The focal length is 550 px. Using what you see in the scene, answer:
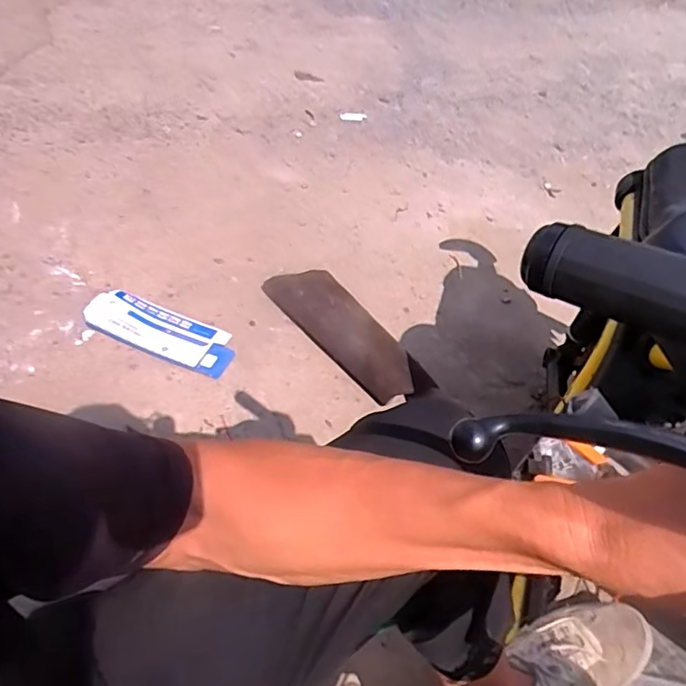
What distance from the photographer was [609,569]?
25.4 cm

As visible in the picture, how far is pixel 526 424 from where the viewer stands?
214 mm

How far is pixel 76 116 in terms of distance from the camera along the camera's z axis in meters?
1.935

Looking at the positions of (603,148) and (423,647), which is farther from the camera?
(603,148)

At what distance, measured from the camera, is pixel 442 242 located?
1.749 m

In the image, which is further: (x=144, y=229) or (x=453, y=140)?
(x=453, y=140)

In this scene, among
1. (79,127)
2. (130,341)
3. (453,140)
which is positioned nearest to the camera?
(130,341)

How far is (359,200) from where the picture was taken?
1.832 metres

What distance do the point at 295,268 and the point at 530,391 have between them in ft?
2.485

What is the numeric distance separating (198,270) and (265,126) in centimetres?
79.7

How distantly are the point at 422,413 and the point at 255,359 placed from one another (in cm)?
104.3

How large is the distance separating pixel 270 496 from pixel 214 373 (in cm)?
106.2

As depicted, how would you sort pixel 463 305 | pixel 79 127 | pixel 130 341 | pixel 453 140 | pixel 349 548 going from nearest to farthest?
1. pixel 349 548
2. pixel 130 341
3. pixel 463 305
4. pixel 79 127
5. pixel 453 140

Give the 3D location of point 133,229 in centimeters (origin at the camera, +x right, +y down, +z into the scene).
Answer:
(-61.9, -33.5, 161.6)

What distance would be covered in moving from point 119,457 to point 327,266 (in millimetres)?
1347

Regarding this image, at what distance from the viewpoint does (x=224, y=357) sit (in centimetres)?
136.0

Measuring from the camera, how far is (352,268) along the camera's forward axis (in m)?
1.630

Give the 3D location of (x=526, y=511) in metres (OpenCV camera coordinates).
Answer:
(0.092, 0.084, 0.273)

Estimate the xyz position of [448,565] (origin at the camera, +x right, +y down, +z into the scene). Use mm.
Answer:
(59, 124, 305)

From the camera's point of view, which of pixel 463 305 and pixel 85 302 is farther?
pixel 463 305

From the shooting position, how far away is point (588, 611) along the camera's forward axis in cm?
68.3

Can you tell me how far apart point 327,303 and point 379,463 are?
1147mm

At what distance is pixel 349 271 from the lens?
1.623 metres
